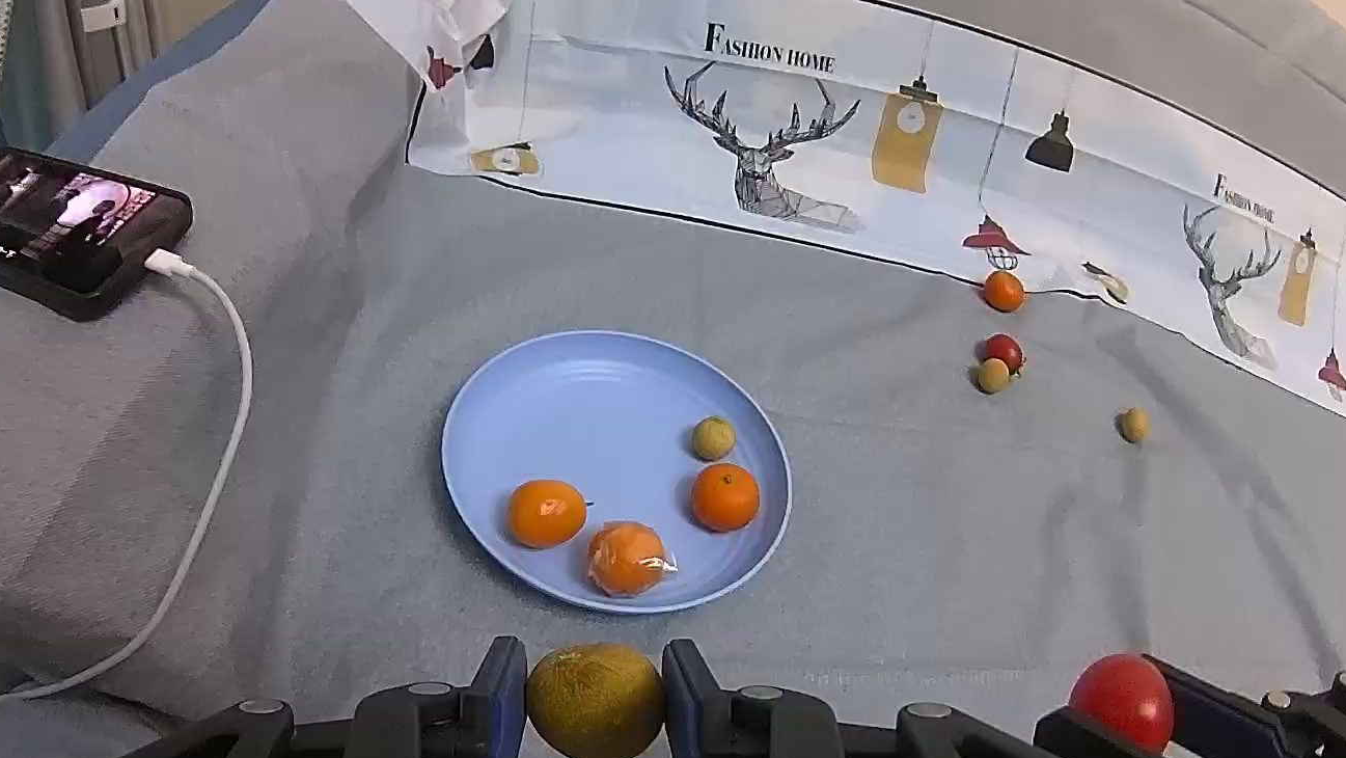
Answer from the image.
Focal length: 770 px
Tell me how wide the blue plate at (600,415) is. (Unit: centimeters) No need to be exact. Roughly 19 centimeters
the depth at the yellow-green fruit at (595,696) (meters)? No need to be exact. Roughly 0.13 meters
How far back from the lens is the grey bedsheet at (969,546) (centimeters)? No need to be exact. Roughly 44 centimeters
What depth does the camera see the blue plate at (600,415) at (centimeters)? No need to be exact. Roughly 45 centimeters
